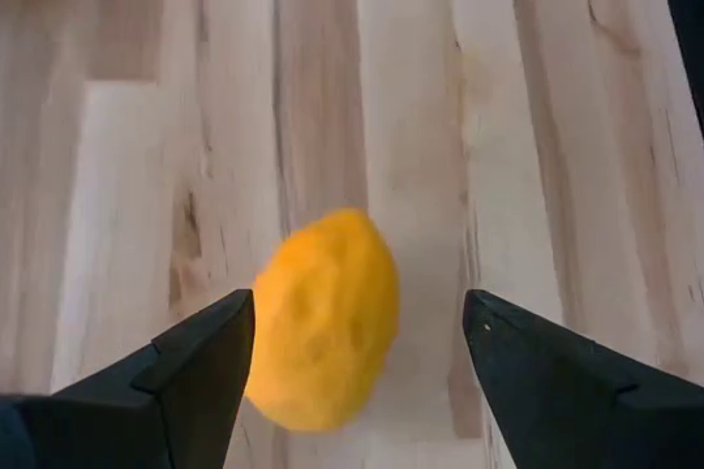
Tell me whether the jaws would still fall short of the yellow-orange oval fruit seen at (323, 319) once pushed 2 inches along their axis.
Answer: No
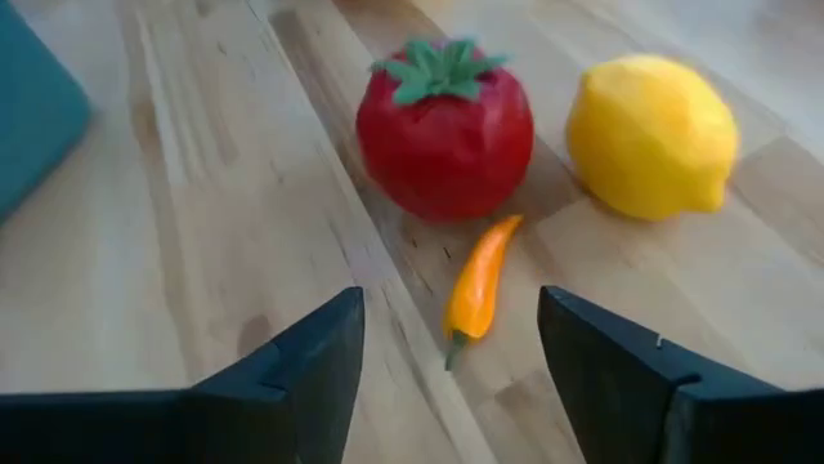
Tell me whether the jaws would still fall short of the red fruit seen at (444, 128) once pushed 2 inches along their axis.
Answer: No
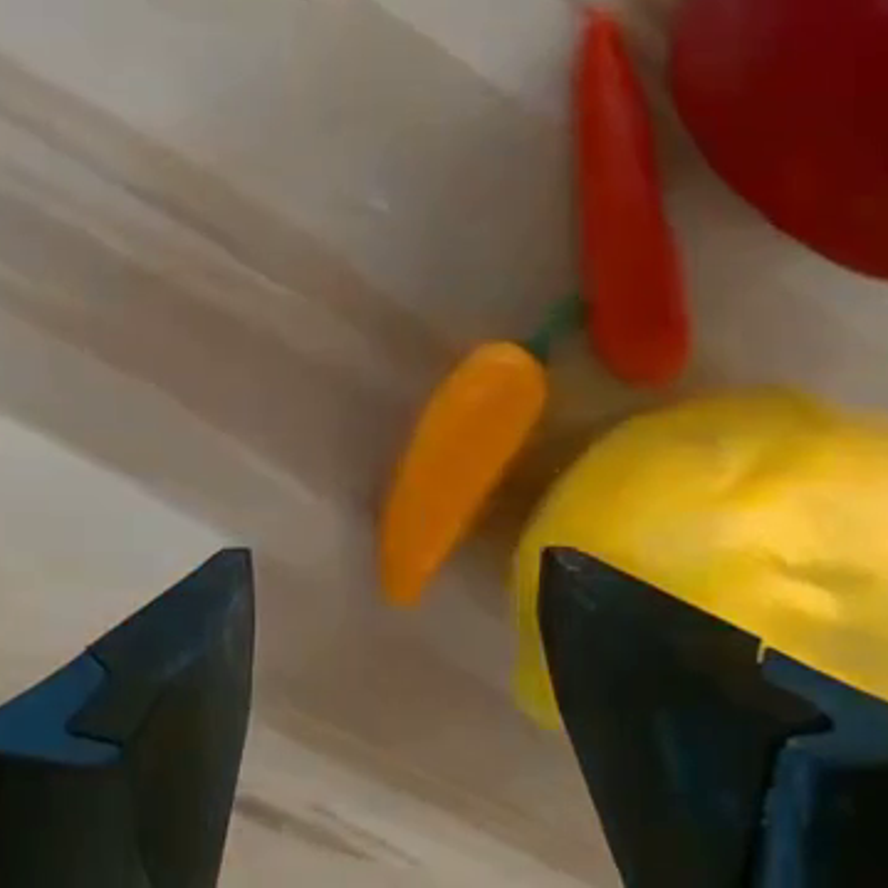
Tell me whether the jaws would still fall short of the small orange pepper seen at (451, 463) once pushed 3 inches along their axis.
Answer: No
